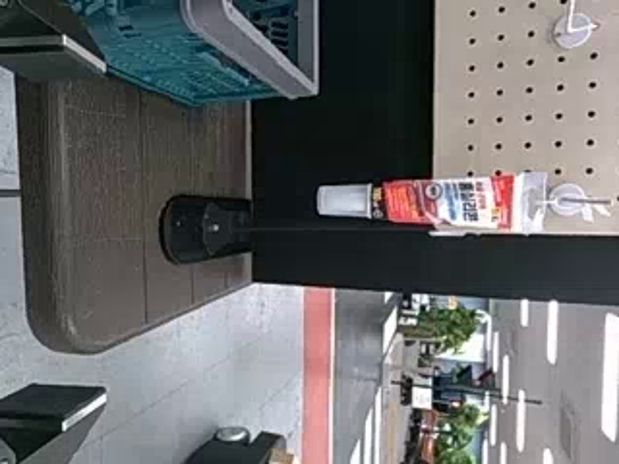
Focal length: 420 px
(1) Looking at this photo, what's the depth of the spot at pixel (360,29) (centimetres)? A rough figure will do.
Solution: About 53 centimetres.
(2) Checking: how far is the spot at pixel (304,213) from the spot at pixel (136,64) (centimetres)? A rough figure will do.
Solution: About 29 centimetres.
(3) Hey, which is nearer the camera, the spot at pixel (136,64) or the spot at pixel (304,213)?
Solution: The spot at pixel (136,64).
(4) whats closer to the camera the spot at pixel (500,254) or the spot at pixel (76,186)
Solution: The spot at pixel (76,186).
